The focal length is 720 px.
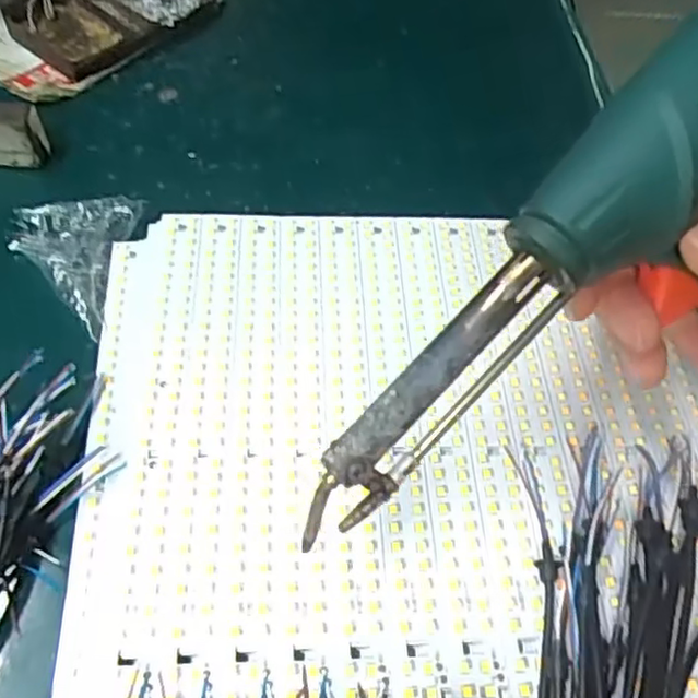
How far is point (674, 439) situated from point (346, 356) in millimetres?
133

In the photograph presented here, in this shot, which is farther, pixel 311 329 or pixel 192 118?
pixel 192 118

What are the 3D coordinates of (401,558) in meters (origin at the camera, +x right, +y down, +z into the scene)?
(0.018, 0.072, 0.245)

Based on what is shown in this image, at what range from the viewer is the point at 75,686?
0.730 feet

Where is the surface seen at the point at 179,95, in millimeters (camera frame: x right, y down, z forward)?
(-97, -145, 415)

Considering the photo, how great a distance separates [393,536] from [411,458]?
0.04 m

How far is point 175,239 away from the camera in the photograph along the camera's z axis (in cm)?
32.7

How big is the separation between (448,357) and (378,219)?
5.95 inches

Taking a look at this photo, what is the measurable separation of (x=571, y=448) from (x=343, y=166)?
0.654 ft

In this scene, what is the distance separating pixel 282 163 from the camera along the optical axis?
0.39 metres

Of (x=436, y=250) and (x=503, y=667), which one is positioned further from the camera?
(x=436, y=250)

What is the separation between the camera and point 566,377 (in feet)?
0.97

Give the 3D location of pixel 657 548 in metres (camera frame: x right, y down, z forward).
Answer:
(0.101, 0.066, 0.237)

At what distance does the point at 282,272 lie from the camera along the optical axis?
32.1 centimetres

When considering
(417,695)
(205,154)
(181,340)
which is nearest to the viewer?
(417,695)

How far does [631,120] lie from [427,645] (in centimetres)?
16.9

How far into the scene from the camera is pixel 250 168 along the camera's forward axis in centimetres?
38.2

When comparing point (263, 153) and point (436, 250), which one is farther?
point (263, 153)

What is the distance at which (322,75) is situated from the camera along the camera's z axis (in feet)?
1.44

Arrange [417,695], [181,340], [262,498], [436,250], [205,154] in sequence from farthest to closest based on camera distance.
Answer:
[205,154] > [436,250] > [181,340] > [262,498] > [417,695]

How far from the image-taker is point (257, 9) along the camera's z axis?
474mm

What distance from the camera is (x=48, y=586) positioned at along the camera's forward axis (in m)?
0.25

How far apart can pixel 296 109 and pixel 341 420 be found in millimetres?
219
